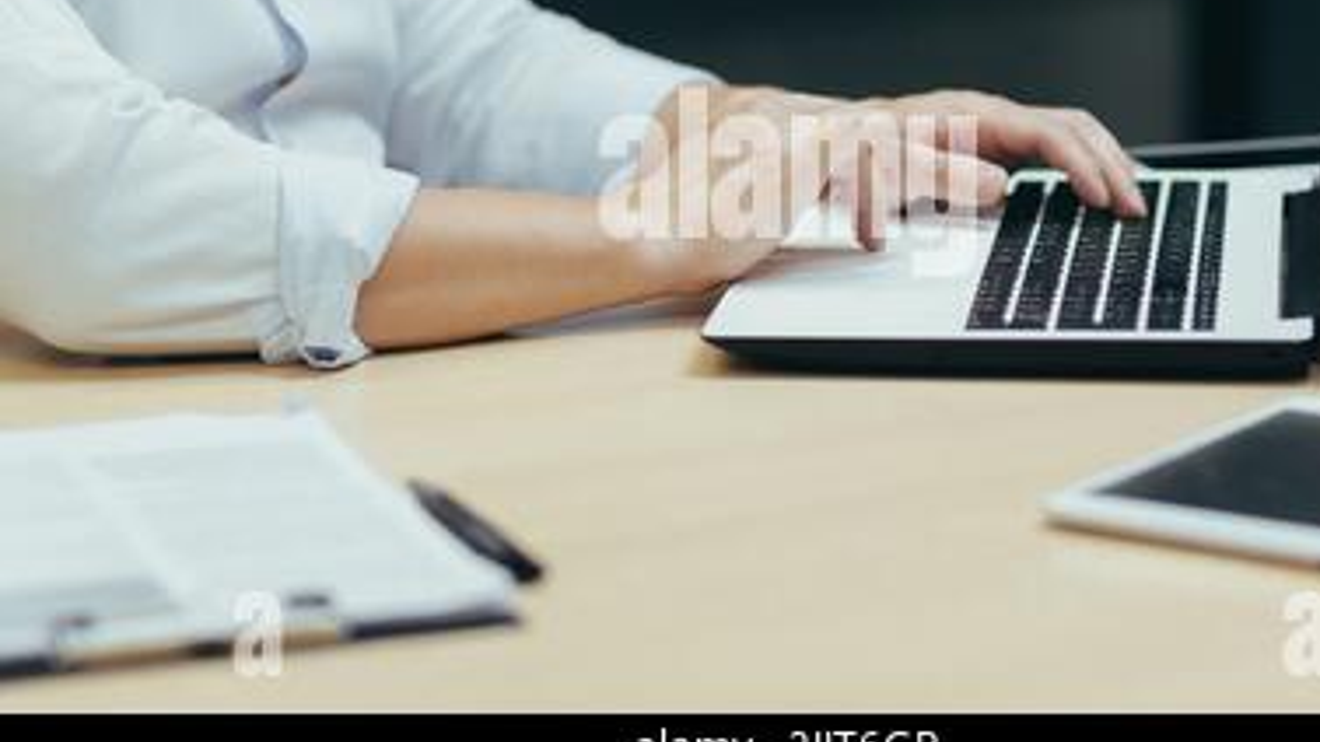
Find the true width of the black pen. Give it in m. Side to side, the width of the black pen is about 0.01 m.
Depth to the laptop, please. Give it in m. The z-distance from the camera to the laptop is 1.61 m.
